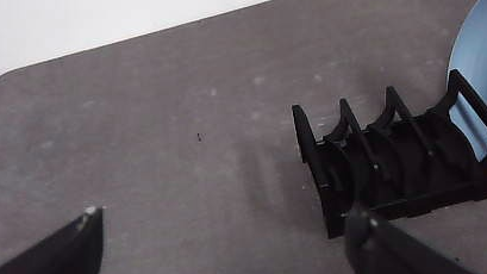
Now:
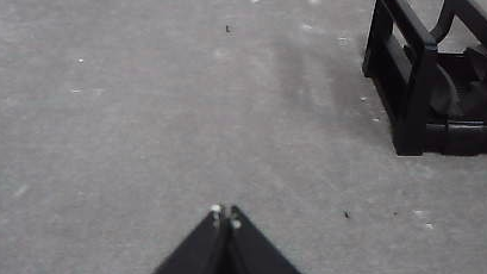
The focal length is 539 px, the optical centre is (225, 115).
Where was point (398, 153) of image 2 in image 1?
[329, 237]
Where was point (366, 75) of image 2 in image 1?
[303, 161]
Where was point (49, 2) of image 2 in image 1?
[64, 147]
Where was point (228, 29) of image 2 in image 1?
[199, 137]
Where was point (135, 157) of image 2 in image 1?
out of view
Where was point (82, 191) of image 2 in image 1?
out of view
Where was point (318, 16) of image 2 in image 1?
[263, 99]
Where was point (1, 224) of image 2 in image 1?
out of view
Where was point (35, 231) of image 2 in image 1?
out of view
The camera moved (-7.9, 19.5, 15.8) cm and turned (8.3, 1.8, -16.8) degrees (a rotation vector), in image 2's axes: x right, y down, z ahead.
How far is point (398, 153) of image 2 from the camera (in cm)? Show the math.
Match in image 1: (329, 237)
Lens distortion: small
Without the rotation = (329, 237) rotated by (-8.3, -1.8, 16.8) degrees = (263, 345)
Disparity in y = 345 - 153 = 192 px
Pixels from centre = 345 - 115 = 230 px
Depth = (focal length × move down - pixels from centre × move ahead) / disparity = (539 × 19.5 - 230 × 15.8) / 192 = (10510.5 - 3634) / 192 = 6876.5 / 192 = 35.8 cm
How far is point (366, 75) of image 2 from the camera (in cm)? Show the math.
Match in image 1: (303, 161)
Lens distortion: small
Without the rotation = (303, 161) rotated by (-8.3, -1.8, 16.8) degrees = (259, 259)
Disparity in y = 259 - 75 = 184 px
Pixels from centre = 259 - 115 = 144 px
Depth = (focal length × move down - pixels from centre × move ahead) / disparity = (539 × 19.5 - 144 × 15.8) / 184 = (10510.5 - 2275.2) / 184 = 8235.3 / 184 = 44.8 cm
